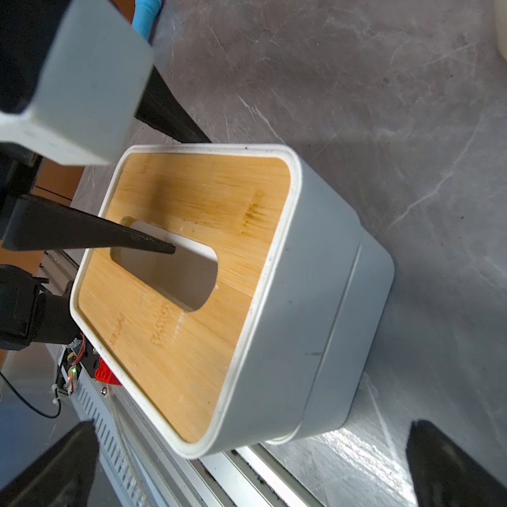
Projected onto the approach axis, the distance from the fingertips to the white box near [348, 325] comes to 80 mm.
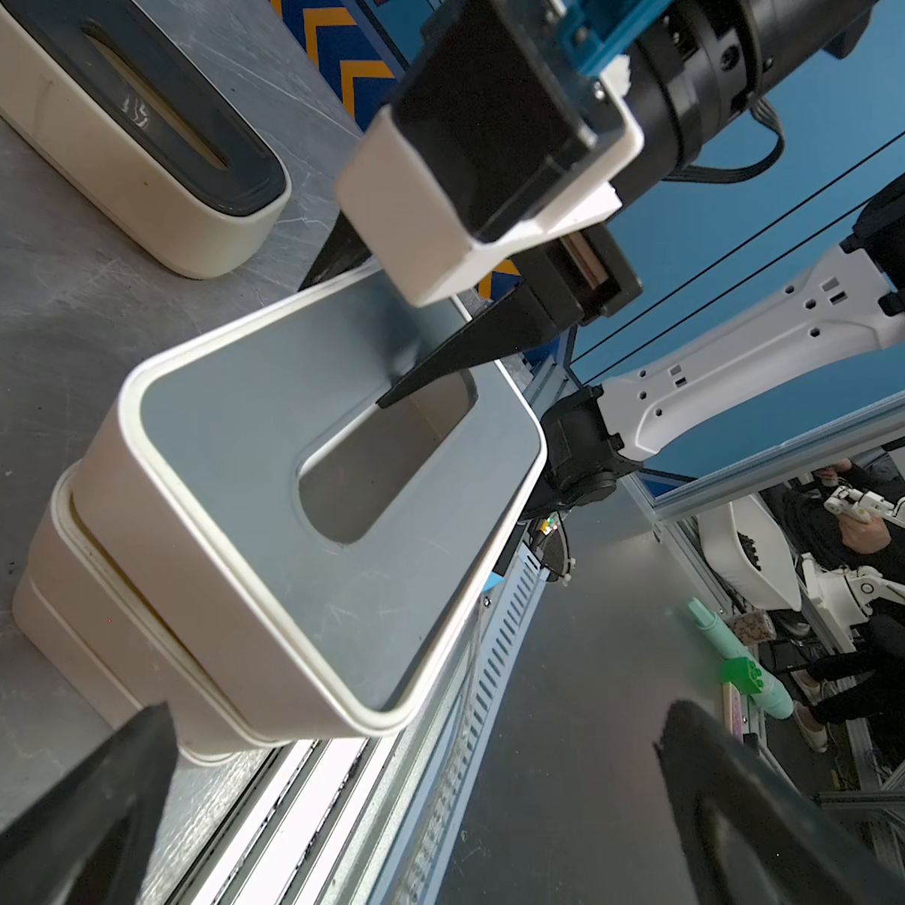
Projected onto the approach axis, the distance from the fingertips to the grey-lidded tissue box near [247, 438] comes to 73 mm.
